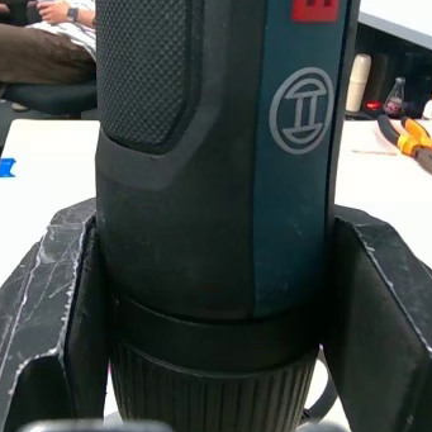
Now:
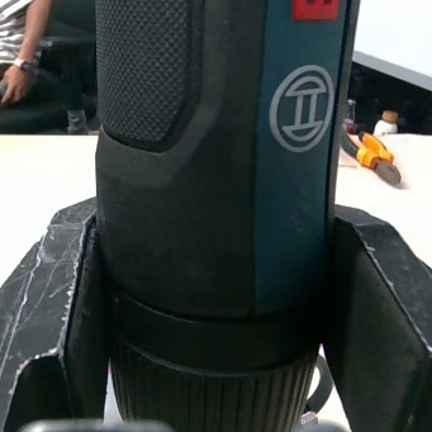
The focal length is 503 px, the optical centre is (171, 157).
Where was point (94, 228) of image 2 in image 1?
on the gripper
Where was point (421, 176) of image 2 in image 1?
out of view
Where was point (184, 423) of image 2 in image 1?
on the gripper
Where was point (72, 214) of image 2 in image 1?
on the gripper
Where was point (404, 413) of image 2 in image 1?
on the gripper
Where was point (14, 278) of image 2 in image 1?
on the gripper
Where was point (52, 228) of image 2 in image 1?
on the gripper
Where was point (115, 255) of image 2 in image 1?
on the gripper
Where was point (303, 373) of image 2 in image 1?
on the gripper
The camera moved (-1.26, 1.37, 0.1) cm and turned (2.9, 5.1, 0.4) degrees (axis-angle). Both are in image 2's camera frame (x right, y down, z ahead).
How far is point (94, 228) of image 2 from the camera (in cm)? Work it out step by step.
Match in image 1: it moves with the camera, so can't triangulate
Estimated depth ≈ 8.0 cm
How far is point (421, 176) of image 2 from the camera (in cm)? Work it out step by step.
Match in image 1: out of view, so can't triangulate
Estimated depth ≈ 61.4 cm
